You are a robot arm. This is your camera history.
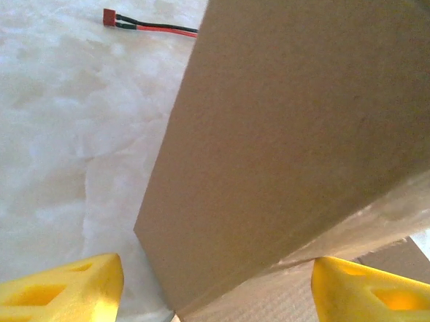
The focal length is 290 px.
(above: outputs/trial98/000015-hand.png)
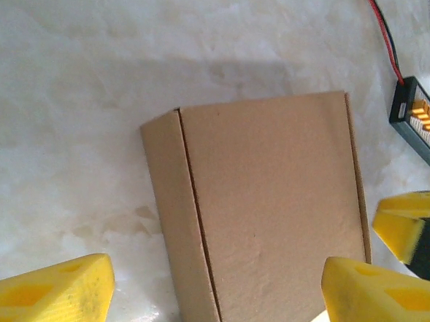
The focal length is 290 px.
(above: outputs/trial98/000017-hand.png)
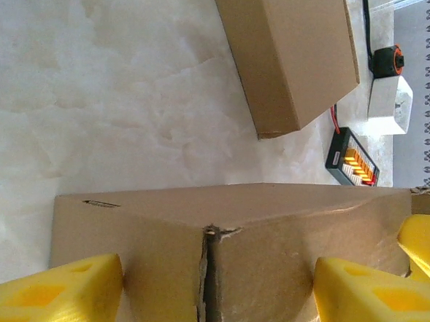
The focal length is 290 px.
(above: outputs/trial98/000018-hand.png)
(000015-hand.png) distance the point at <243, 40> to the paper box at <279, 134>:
1 in.
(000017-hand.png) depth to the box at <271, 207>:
7 in.
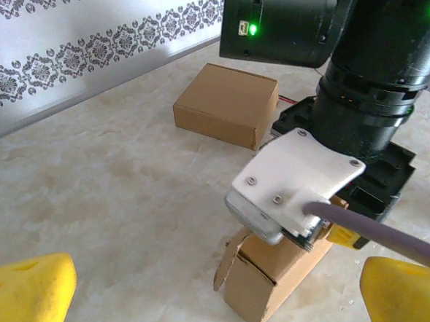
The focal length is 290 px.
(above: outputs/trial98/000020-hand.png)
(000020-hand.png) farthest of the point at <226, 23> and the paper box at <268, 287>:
The paper box at <268, 287>.
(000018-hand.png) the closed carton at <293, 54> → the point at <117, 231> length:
9 in.
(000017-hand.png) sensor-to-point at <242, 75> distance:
9 in.
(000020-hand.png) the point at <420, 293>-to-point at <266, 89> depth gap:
19 in.
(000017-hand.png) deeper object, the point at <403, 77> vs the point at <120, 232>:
The point at <403, 77>.
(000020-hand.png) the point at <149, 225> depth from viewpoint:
16 in.
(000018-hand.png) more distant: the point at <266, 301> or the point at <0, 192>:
The point at <0, 192>.
